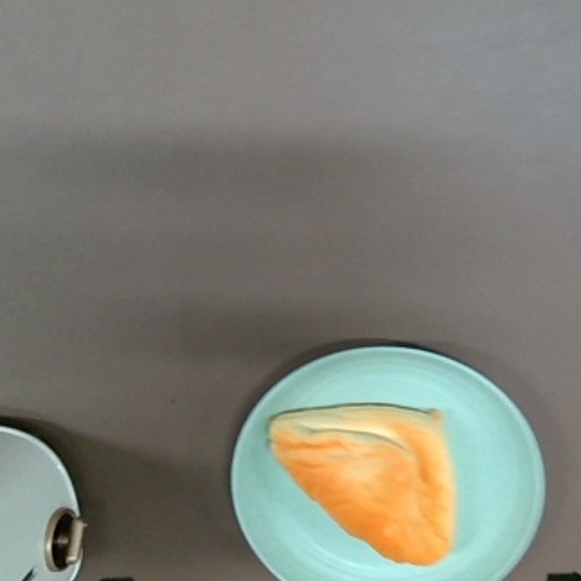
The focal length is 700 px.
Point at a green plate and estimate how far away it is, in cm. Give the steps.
Location: (319, 560)
Opposite edges: (232, 482), (544, 482)
Span in the image = 544 - 232 = 312 px
Real span: about 20.3 cm
Depth = focal length * real span / span in the image = 700 * 20.3 / 312 = 45.5 cm
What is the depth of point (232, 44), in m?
0.388
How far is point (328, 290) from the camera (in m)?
0.431
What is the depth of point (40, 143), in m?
0.407
